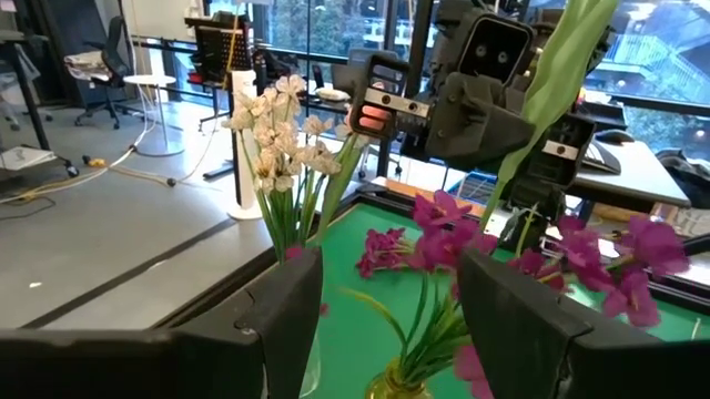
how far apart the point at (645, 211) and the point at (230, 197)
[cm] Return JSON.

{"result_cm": 255.9}

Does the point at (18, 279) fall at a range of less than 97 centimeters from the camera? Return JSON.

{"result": false}

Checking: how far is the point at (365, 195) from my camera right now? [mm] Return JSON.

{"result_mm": 854}

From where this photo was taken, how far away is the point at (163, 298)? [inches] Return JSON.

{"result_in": 70.1}

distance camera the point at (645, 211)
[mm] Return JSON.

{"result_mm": 899}

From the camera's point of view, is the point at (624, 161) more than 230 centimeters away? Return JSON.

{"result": false}

